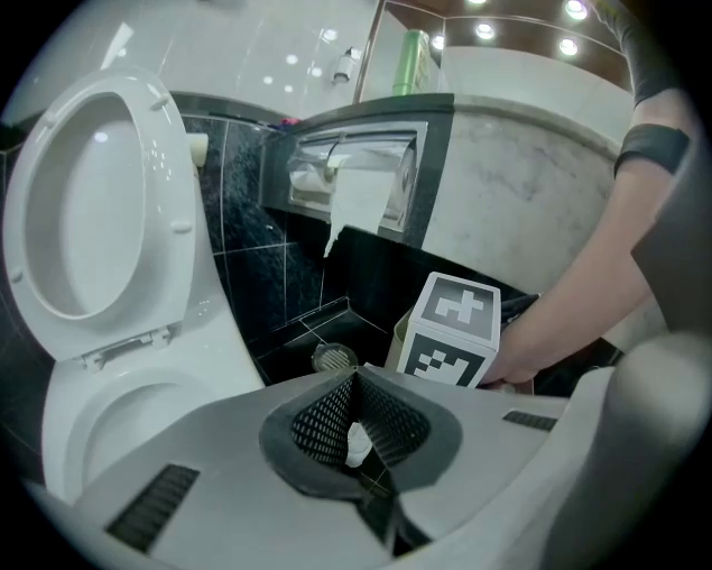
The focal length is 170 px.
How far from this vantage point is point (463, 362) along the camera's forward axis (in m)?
0.101

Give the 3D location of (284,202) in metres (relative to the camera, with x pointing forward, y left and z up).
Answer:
(0.401, 0.189, 0.217)

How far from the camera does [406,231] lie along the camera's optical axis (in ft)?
0.781

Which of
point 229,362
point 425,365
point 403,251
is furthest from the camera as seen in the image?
point 403,251

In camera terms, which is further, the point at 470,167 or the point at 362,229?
the point at 362,229

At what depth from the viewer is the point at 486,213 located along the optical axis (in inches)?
6.57

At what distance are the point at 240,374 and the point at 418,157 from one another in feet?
1.272

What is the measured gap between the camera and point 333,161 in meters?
0.247

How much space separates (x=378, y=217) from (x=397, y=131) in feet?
0.451

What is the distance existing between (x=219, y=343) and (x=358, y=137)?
1.361 feet

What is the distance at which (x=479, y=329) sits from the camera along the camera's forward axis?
3.94 inches

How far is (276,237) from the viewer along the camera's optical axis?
0.591 m

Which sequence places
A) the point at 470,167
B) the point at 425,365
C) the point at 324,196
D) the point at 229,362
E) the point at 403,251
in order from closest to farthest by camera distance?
1. the point at 425,365
2. the point at 470,167
3. the point at 229,362
4. the point at 324,196
5. the point at 403,251

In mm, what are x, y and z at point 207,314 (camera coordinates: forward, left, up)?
(269, 291, -60)

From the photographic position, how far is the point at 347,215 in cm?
25.3

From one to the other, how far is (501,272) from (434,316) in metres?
0.141

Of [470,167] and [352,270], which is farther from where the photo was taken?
[352,270]

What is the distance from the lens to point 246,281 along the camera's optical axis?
0.564m

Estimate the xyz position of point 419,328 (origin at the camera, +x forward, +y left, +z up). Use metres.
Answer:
(0.114, -0.045, -0.031)

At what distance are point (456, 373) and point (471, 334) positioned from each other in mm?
33

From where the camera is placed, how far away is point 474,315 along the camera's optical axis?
0.109m

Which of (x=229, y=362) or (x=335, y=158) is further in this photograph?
(x=335, y=158)

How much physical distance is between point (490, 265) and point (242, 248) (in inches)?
25.59
